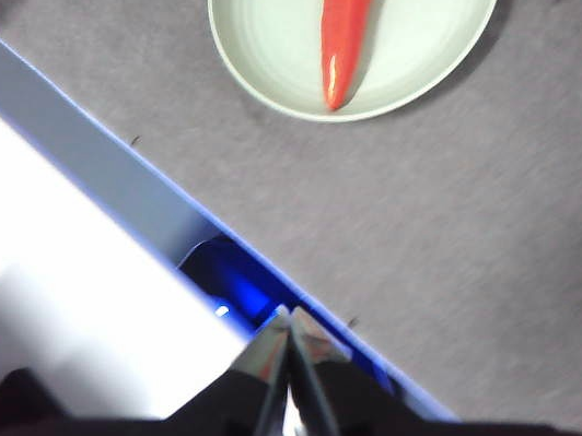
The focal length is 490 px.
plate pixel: [262, 33]
